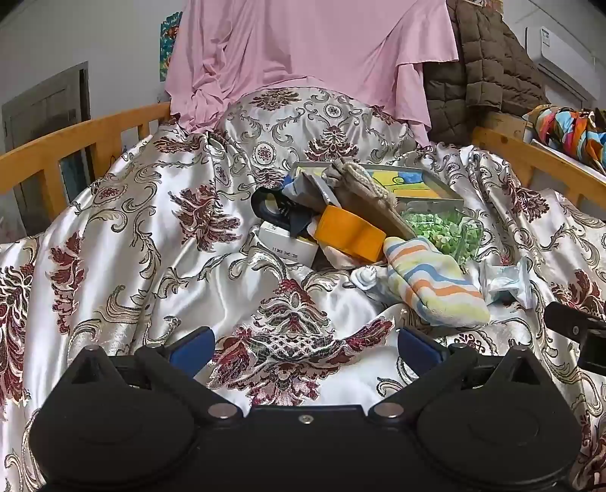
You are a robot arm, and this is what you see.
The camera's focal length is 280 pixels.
- Which has more distance from the camera: pixel (x=119, y=332) or the crumpled wrapper at (x=508, y=284)? Answer in JSON.
- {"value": "crumpled wrapper at (x=508, y=284)"}
- How far from the camera would you say the pink sheet at (x=303, y=49) is in mm? Answer in JSON.
- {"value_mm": 976}
- How far does the folded striped towel at (x=432, y=284) sit from the white carton at (x=287, y=242) in mm? Answer in JSON.
- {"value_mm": 178}
- Does pixel (x=431, y=347) sit beyond the 70mm mark from the camera? Answer in JSON.
- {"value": true}
- Which of the folded striped towel at (x=432, y=284) and the white carton at (x=287, y=242) is at the greater distance from the camera? Answer in JSON.
- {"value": "white carton"}
- Which is the closer of the two, the picture box at (x=416, y=181) or pixel (x=357, y=40)? Answer in JSON.
- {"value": "picture box at (x=416, y=181)"}
